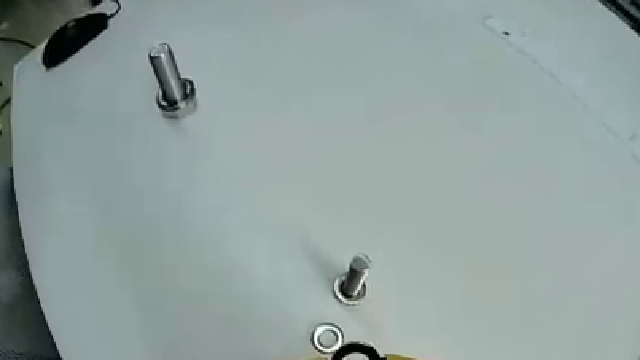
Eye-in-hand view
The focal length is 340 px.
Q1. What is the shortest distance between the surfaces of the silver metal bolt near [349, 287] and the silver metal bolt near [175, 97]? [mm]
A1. 188

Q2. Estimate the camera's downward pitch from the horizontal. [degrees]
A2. 59

